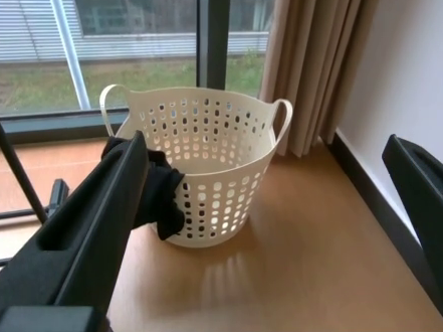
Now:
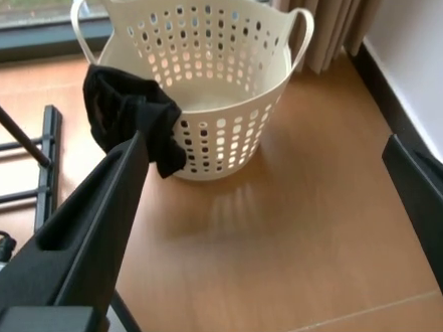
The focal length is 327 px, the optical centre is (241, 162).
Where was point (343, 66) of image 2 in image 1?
[320, 154]
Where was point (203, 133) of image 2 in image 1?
[201, 195]
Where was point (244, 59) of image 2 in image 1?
[236, 142]
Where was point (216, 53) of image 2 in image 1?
[212, 137]
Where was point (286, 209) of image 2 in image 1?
[275, 276]
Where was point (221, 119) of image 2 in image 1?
[217, 182]
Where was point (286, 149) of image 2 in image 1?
[274, 221]
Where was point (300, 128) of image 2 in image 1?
[286, 203]
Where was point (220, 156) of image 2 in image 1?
[214, 220]
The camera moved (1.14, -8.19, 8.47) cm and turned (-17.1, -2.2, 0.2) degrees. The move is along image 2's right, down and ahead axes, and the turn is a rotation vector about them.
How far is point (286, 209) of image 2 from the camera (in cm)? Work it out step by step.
Same point in image 1: (275, 276)
Lens distortion: small
Without the rotation = (275, 276) rotated by (17.1, 2.2, -0.2) degrees = (286, 174)
Shift in y = 174 - 209 = -35 px
Pixels from centre = 174 - 162 = 12 px
Depth = (focal length · move down - pixels from centre · move ahead) / shift = (327 · (-8.19) - 12 · 8.47) / (-35) = (-2678.13 - 101.64) / (-35) = -2779.77 / (-35) = 79.4 cm
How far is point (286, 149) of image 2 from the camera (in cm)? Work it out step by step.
Same point in image 1: (274, 221)
Lens distortion: small
Without the rotation = (274, 221) rotated by (17.1, 2.2, -0.2) degrees = (287, 122)
Shift in y = 122 - 149 = -27 px
Pixels from centre = 122 - 162 = -40 px
Depth = (focal length · move down - pixels from centre · move ahead) / shift = (327 · (-8.19) - (-40) · 8.47) / (-27) = (-2678.13 - (-338.8)) / (-27) = -2339.33 / (-27) = 86.6 cm
